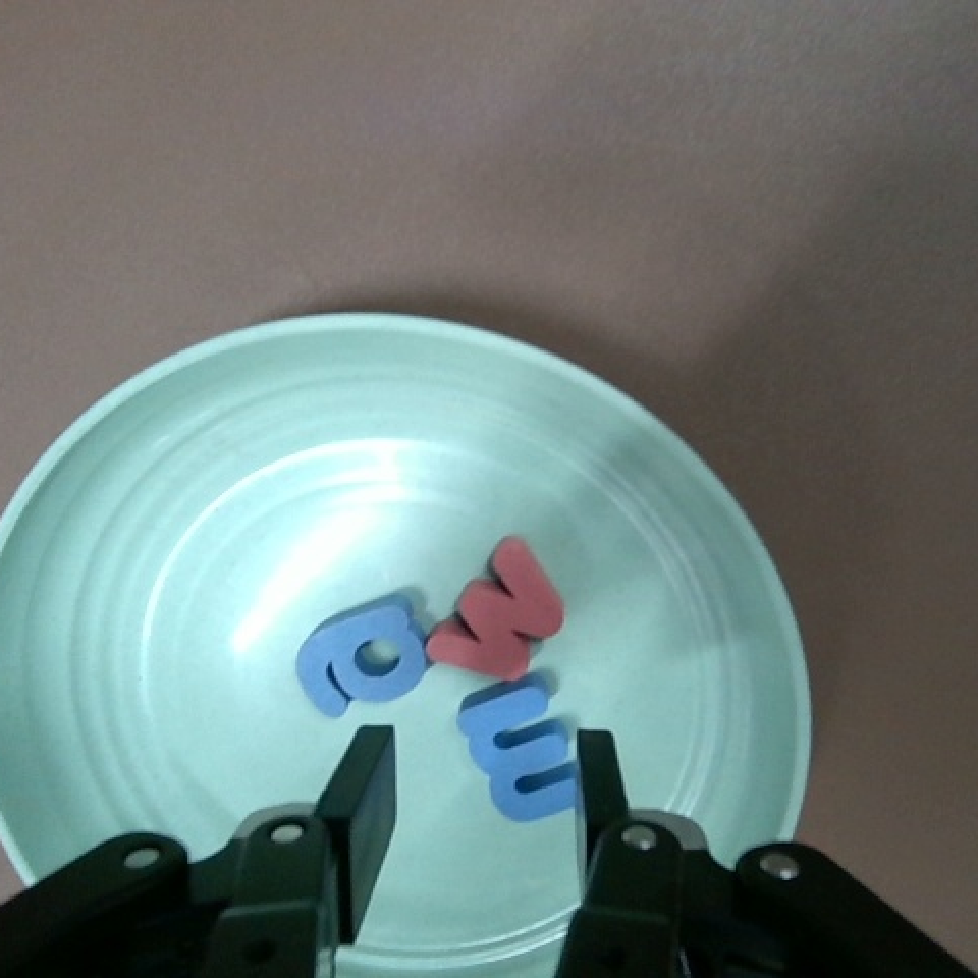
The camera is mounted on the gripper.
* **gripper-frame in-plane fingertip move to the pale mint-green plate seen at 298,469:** 0.048 m left / 0.066 m up.
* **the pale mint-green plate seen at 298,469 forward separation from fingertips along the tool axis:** 0.036 m.
